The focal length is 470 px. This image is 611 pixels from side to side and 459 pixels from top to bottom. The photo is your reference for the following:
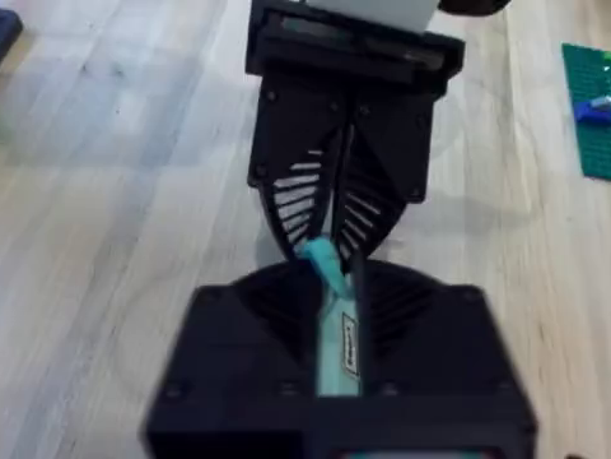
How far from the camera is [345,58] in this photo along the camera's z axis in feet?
0.689

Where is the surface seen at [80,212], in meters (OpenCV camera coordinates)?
(-0.153, -0.012, 0.330)

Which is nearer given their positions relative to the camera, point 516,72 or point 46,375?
point 46,375

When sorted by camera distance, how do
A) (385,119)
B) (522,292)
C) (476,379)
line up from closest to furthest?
(476,379), (385,119), (522,292)

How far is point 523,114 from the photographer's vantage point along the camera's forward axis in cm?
40.6

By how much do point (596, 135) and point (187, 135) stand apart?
0.351 m

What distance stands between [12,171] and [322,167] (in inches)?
9.57

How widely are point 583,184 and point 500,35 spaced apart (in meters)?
0.180

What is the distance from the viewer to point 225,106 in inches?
15.01

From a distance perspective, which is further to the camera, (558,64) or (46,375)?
(558,64)

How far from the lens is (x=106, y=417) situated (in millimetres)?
272

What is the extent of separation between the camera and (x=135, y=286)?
30.8 centimetres

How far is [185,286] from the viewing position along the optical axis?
1.018ft

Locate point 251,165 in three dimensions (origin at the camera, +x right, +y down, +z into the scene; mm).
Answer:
(-24, -29, 213)

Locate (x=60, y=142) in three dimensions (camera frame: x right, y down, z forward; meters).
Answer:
(-0.180, -0.064, 0.354)

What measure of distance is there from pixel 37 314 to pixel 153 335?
0.071 m

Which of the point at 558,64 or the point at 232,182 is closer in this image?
the point at 232,182

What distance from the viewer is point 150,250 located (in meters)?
0.320

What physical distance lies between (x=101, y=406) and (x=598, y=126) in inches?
17.54

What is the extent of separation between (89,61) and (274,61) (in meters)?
0.251

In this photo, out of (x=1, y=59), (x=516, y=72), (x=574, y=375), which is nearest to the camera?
(x=574, y=375)

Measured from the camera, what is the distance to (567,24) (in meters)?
0.472

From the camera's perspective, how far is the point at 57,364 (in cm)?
28.4
